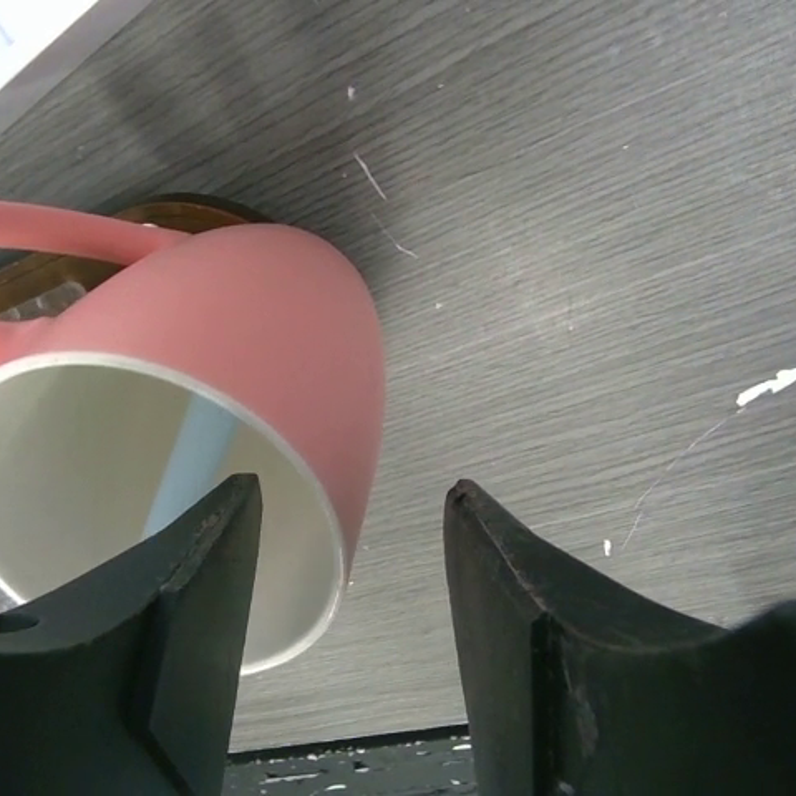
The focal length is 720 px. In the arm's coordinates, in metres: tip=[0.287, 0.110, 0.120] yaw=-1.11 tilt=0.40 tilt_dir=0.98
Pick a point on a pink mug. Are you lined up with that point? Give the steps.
Pink mug: pixel (201, 377)
Where the gripper would land: (346, 493)
Offset right in the image ≈ -0.018 m
Offset up in the image ≈ 0.037 m
Image right, in the arm's axes = (cos(yaw), sin(yaw)) = (cos(-1.11), sin(-1.11)) = (0.445, -0.896)
Image up, in the arm's axes = (-sin(yaw), cos(yaw)) = (0.896, 0.445)
Move = offset right · image right + offset up · image up = -0.018 · (0.445, -0.896) + 0.037 · (0.896, 0.445) = (0.025, 0.033) m
Goal = tip + move = (0.287, 0.110) + (0.025, 0.033) = (0.312, 0.143) m
Distance to move = √(0.025² + 0.033²) = 0.041 m
Lined up (within 0.02 m)? 0.041 ≥ 0.02, so no
